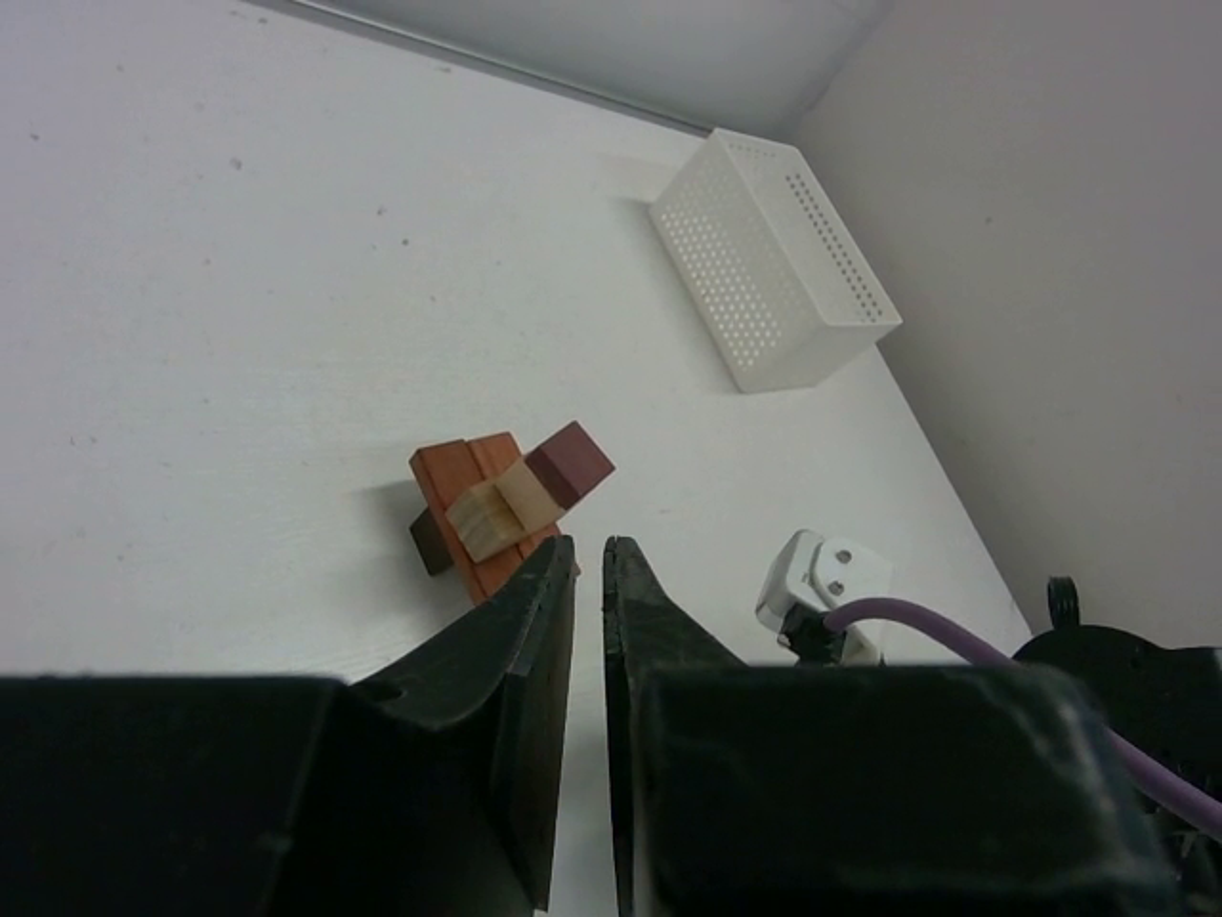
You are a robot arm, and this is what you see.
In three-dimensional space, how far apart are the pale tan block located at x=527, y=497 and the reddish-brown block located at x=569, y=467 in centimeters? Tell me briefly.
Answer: That's roughly 2.6 centimetres.
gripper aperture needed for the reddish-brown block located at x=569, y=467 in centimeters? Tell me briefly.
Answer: The reddish-brown block located at x=569, y=467: about 3.0 centimetres.
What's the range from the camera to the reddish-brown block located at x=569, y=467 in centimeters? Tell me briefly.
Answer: About 32.4 centimetres.
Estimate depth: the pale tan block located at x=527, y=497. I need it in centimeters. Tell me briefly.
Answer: The camera is 33.5 centimetres from the pale tan block located at x=527, y=497.
